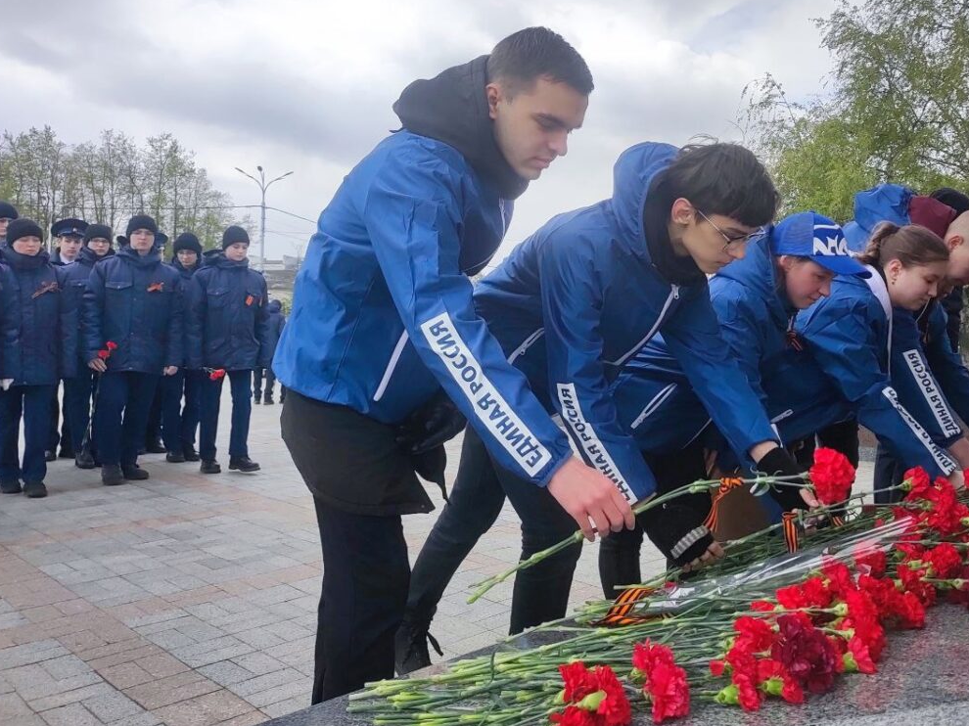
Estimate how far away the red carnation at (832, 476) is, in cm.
224.8
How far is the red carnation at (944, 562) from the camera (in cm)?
216.8
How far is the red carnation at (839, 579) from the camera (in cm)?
196.8
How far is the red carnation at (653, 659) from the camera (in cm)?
166.4
